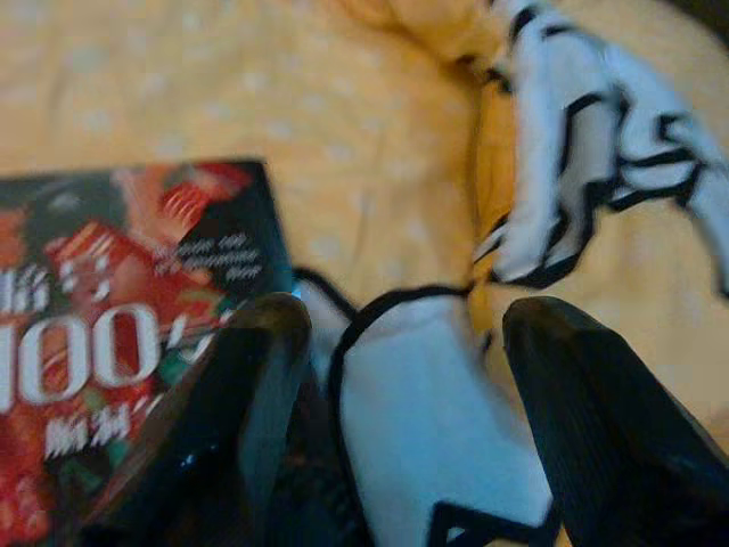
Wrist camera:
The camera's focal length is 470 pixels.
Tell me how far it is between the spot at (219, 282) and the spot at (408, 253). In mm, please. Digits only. 69
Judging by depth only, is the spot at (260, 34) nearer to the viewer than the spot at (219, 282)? no
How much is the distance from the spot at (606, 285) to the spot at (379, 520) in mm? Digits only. 103
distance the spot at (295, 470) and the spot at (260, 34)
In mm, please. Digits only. 192
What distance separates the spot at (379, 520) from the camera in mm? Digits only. 127
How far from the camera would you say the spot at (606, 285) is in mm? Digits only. 153
